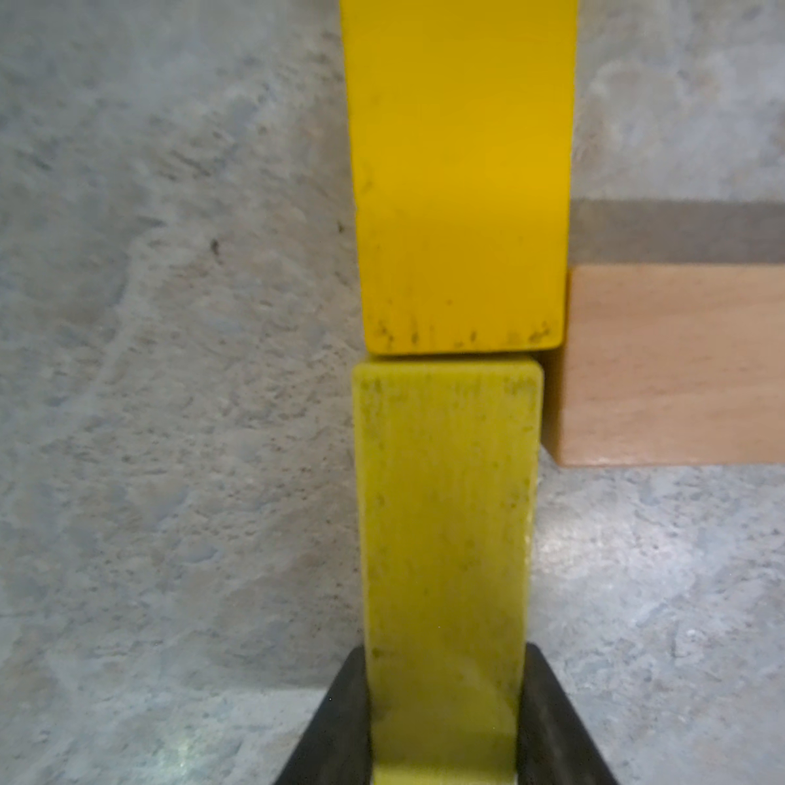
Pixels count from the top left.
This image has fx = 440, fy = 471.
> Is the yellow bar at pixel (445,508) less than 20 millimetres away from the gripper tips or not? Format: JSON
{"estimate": false}
